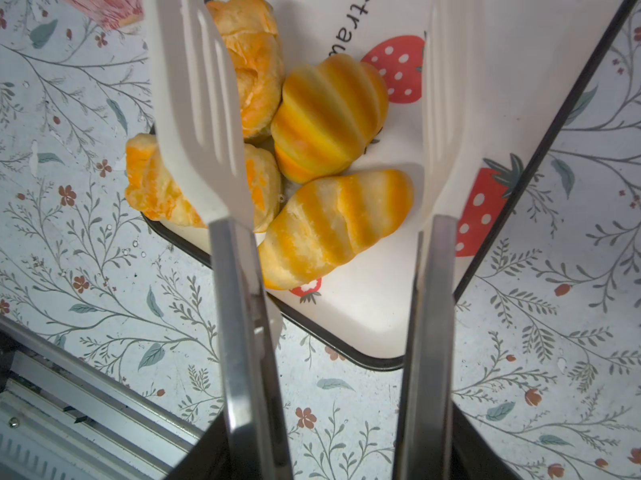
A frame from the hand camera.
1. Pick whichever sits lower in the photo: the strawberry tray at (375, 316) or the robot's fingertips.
The robot's fingertips
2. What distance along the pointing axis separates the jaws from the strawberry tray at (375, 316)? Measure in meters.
0.100 meters
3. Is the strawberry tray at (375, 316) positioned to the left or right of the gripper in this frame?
Right
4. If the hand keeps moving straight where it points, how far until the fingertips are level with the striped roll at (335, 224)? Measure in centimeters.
9.9 centimeters
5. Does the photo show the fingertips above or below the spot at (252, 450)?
Above
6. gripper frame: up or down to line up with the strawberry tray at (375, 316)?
Down
